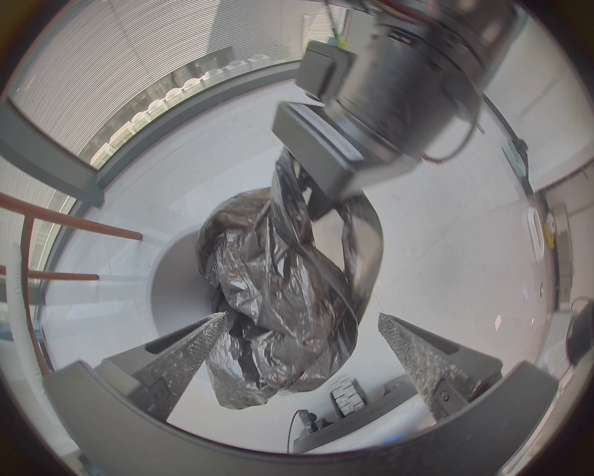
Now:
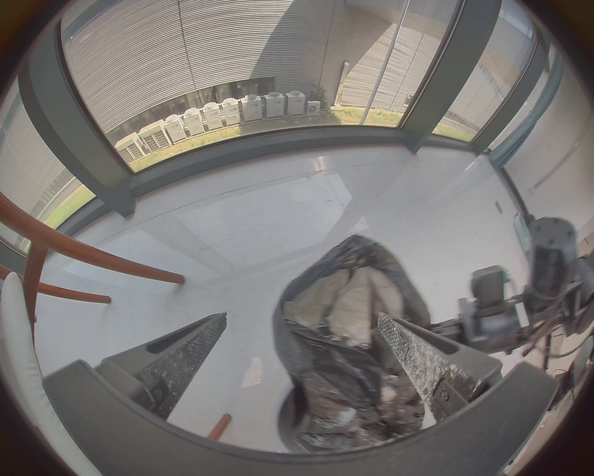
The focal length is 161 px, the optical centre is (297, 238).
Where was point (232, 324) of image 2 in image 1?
hidden
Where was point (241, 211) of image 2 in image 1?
[178, 166]
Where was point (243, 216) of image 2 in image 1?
[180, 170]
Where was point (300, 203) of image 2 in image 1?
[226, 144]
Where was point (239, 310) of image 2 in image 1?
hidden
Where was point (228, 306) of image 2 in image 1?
hidden
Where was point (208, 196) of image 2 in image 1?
[153, 164]
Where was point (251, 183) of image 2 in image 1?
[185, 141]
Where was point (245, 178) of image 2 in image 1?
[180, 138]
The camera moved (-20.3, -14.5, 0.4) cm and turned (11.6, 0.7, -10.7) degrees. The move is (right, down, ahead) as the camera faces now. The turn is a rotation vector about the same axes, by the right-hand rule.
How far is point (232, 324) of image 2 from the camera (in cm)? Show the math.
Match in image 1: hidden, so can't triangulate
Estimated depth ≈ 39.4 cm
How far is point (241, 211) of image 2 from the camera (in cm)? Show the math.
Match in image 1: (178, 166)
Lens distortion: too large to triangulate
Estimated depth ≈ 50.3 cm
